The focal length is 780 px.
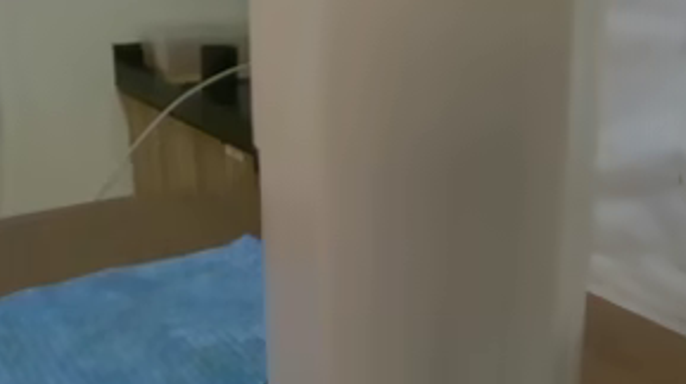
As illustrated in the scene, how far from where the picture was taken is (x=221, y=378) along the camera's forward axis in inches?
21.27

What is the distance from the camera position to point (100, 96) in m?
1.76

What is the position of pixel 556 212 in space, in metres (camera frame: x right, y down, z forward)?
(0.017, 0.002, 0.060)

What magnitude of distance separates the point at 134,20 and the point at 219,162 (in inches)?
24.46

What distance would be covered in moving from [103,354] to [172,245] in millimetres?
206

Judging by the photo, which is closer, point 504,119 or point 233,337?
point 504,119

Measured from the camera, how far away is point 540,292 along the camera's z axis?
6.1cm

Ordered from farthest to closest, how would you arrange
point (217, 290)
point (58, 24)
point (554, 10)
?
point (58, 24) > point (217, 290) > point (554, 10)

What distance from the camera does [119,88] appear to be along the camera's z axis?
5.707 ft

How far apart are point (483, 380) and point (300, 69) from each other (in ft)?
0.10

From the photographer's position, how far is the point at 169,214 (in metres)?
0.85

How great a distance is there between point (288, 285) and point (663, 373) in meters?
0.54

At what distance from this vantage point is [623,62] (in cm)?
59.6

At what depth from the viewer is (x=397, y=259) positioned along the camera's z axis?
61 mm

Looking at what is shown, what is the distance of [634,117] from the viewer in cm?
59.5

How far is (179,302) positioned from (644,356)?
0.36m

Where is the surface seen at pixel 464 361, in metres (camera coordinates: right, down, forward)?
(0.010, 0.014, 0.063)

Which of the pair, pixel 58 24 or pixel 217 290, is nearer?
pixel 217 290

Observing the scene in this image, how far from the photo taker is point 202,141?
1338mm

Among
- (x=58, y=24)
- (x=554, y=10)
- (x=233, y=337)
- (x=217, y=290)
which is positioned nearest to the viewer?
(x=554, y=10)

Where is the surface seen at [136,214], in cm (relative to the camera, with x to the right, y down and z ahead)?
(-21.6, 2.3, 84.9)

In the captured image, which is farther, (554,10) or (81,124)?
(81,124)
